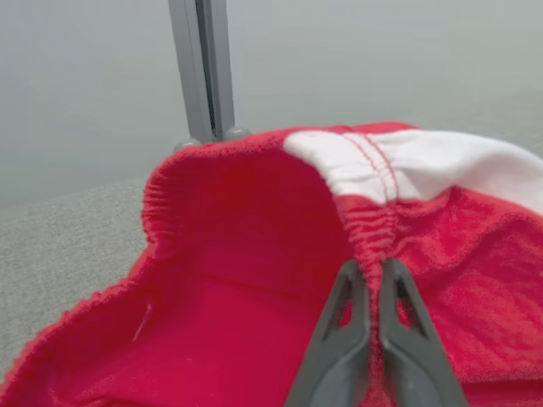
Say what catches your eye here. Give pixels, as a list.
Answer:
- waistband (372, 242)

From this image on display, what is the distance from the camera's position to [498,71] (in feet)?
2.609

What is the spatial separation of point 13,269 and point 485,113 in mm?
413

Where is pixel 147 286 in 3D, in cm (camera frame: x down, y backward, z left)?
(2.9, -16.4, 4.2)

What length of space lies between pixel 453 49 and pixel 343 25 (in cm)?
22.9

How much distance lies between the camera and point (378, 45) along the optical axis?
669 mm

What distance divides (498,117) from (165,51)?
382mm

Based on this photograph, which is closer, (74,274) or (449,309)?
(449,309)

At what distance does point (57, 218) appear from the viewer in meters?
0.286

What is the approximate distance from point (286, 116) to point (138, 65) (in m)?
0.211

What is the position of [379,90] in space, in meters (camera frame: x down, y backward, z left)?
(-0.186, -0.713, -0.176)

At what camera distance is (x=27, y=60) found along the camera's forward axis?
504mm

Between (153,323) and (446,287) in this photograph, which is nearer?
(446,287)

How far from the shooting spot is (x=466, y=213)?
0.122m

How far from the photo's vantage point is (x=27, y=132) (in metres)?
0.538

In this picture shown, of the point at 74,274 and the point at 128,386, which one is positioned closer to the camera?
the point at 128,386

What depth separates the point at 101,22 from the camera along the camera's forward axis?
0.512m

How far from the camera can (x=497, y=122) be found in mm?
407
